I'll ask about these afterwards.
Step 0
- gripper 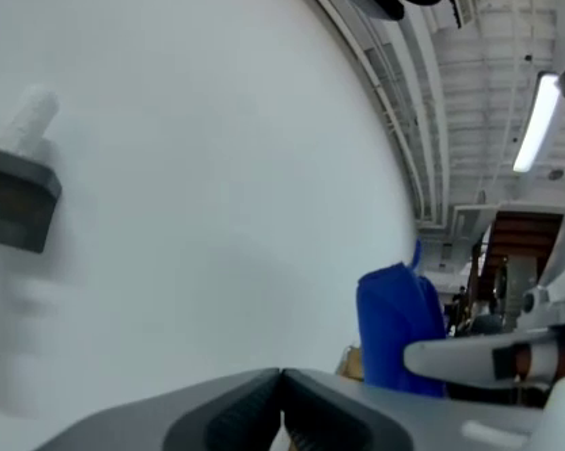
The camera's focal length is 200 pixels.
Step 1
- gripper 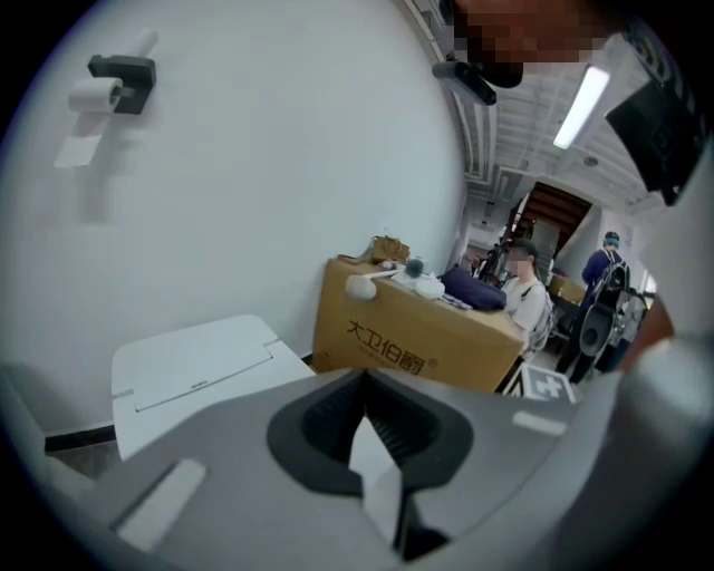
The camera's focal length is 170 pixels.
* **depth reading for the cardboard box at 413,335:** 544 mm.
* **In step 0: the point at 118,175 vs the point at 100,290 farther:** The point at 118,175.
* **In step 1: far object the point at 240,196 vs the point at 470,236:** The point at 470,236.
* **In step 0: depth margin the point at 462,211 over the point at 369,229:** 1692 mm.
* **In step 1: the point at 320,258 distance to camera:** 758 mm.
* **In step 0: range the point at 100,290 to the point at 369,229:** 1242 mm.
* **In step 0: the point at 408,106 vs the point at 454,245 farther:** The point at 454,245.
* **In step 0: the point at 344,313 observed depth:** 886 mm.
